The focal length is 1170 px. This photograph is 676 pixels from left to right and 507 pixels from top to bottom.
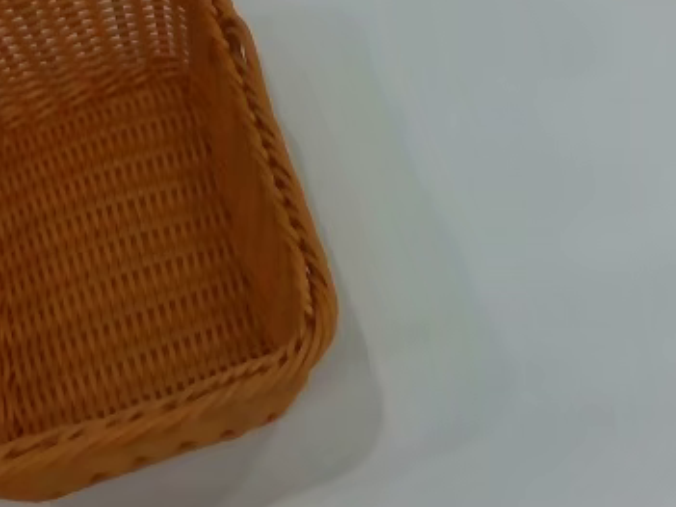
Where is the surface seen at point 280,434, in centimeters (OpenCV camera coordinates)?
(-2.7, 8.3, 53.6)

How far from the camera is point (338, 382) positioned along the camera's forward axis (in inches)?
21.52

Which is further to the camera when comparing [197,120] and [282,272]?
[197,120]

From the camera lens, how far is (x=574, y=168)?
597 millimetres

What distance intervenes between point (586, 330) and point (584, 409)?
0.04m

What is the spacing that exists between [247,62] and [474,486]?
22.8cm

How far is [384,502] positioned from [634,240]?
17.9cm

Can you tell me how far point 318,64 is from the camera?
2.183 ft

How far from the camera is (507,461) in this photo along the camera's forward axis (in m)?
0.51

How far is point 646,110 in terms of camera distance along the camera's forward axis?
612 mm

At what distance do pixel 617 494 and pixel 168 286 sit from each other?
240mm

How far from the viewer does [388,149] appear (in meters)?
0.62

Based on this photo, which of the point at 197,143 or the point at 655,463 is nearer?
the point at 655,463

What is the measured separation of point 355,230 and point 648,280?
0.480 ft

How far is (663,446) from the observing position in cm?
50.5

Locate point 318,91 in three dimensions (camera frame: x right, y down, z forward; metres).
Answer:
(-0.011, -0.090, 0.654)

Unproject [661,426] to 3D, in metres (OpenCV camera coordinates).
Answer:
(0.142, 0.076, 0.510)

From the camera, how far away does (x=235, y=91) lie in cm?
55.8

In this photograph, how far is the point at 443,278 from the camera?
0.57 meters

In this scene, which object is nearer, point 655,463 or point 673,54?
point 655,463

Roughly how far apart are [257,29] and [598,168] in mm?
220
